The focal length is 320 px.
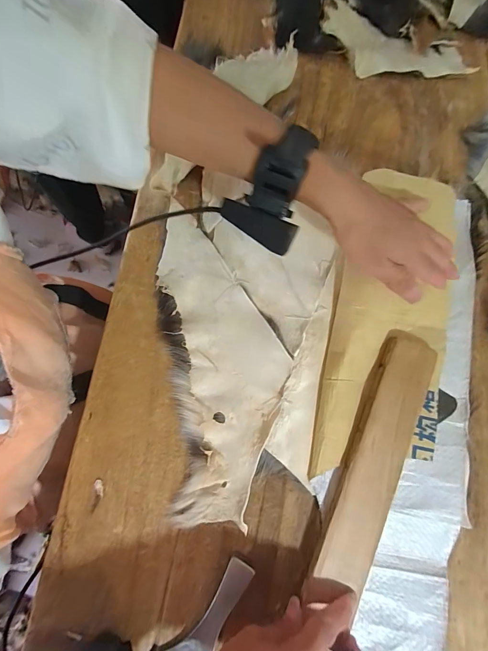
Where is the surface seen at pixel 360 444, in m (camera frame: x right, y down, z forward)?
(0.107, 0.109, 0.297)

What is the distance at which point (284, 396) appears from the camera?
31.8 centimetres

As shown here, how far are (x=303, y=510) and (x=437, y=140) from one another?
462mm

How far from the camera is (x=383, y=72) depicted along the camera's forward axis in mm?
430

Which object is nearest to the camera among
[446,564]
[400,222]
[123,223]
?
[400,222]

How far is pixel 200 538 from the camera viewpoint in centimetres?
29.3

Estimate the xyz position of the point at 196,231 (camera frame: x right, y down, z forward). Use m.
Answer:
(-0.053, -0.104, 0.356)

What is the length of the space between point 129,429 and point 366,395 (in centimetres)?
23.4

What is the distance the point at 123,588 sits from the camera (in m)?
0.28

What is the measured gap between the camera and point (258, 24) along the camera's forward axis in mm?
428

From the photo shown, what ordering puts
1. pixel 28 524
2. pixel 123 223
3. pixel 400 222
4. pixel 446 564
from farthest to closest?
pixel 123 223 → pixel 28 524 → pixel 446 564 → pixel 400 222

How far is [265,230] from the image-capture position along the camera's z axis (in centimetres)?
28.7

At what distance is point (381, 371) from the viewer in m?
0.32

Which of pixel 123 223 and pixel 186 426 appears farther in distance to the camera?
pixel 123 223

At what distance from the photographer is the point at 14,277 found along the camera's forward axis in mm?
255

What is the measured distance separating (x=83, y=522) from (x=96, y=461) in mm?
53

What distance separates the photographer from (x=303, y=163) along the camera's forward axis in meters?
0.24

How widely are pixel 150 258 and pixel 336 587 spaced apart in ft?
1.17

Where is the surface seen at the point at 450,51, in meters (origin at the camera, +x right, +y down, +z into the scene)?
(0.270, -0.360, 0.436)

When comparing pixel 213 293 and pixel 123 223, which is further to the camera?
pixel 123 223

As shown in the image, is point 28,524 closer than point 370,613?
No

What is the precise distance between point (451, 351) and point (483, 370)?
0.149ft

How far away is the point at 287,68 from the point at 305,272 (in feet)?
0.89
